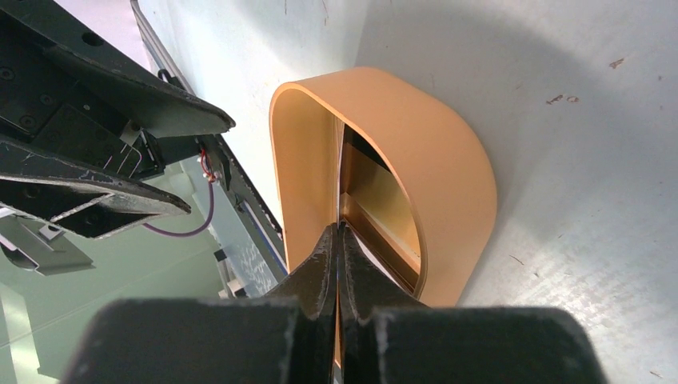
1. In this image, which is closer: the surface at column 661, row 38 or the surface at column 515, row 48?
(A) the surface at column 515, row 48
(B) the surface at column 661, row 38
B
2. In this image, which is closer: the surface at column 72, row 318 or the surface at column 304, row 271?
(A) the surface at column 304, row 271
(B) the surface at column 72, row 318
A
3. In this image, which is closer: the surface at column 136, row 277 or the surface at column 314, row 134?
(A) the surface at column 136, row 277
(B) the surface at column 314, row 134
B
4. How far from the camera would you say the surface at column 584, row 128 is?
(A) 34.5 cm
(B) 9.2 cm
(C) 66.7 cm
(D) 17.9 cm
B
5. What is the Euclidean distance between the surface at column 314, row 134 and the surface at column 661, row 38?
(A) 42.6 cm
(B) 23.7 cm
(C) 13.2 cm
C
